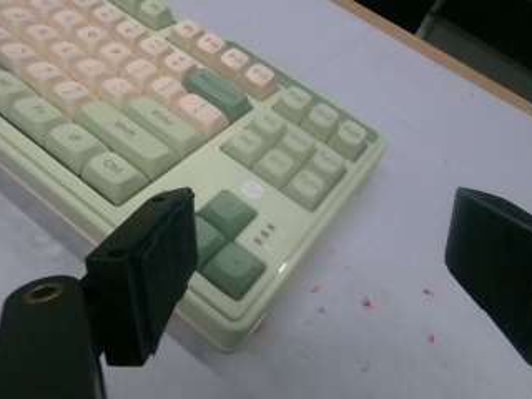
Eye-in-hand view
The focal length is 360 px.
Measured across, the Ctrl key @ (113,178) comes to 2.2 cm.
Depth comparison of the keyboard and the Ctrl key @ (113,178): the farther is the keyboard.
